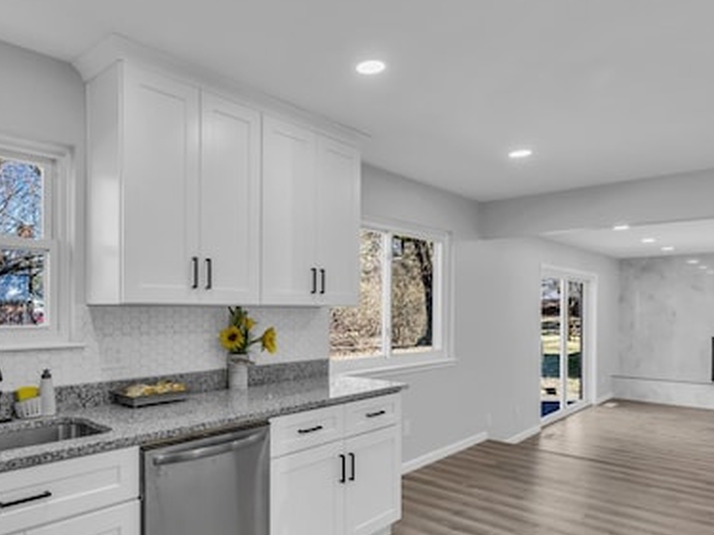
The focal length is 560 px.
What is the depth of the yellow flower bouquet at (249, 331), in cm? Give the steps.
Endpoints: (218, 334), (277, 334)
Physical span ≈ 32.4 cm
Apparent span = 277 − 218 = 59 px
Depth = focal length × physical span / apparent span = 560 × 32.4 / 59 = 307.5 cm
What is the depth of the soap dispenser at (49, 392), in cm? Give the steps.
Endpoints: (46, 368), (48, 416)
Physical span ≈ 19.6 cm
Apparent span = √((48 − 46)² + (416 − 368)²) = 48 px
Depth = focal length × physical span / apparent span = 560 × 19.6 / 48 = 228.7 cm
